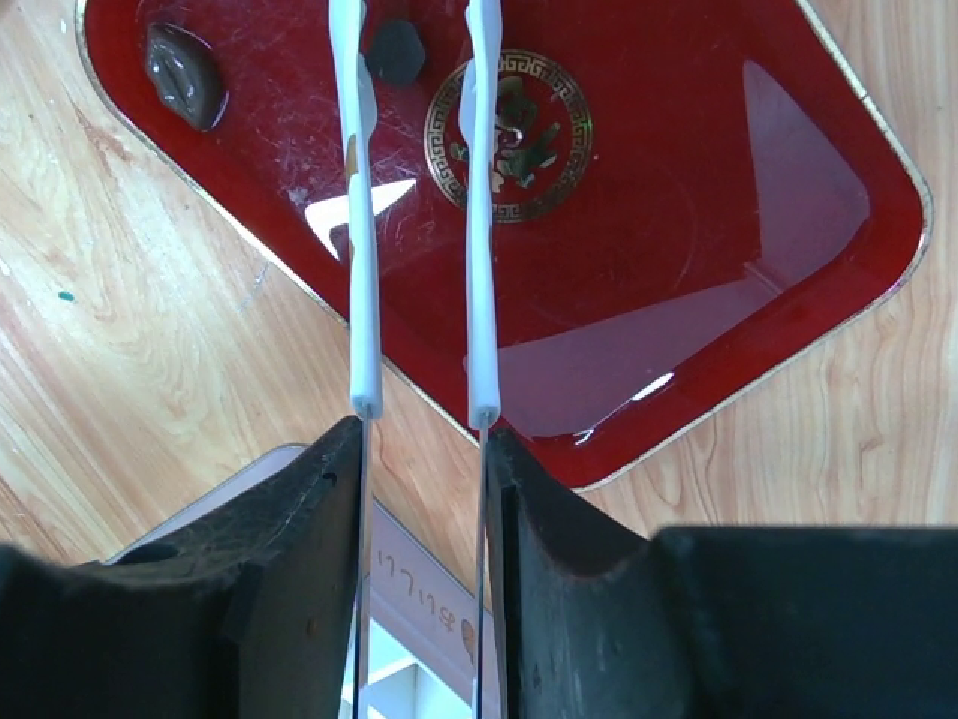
How far forward until the jaws are level with the red tray seen at (750, 225)? Answer in cm.
=> 9.4 cm
How far sideways must you move the gripper to be aligned with the red tray seen at (750, 225)? Answer in cm.
=> Right: 10.9 cm
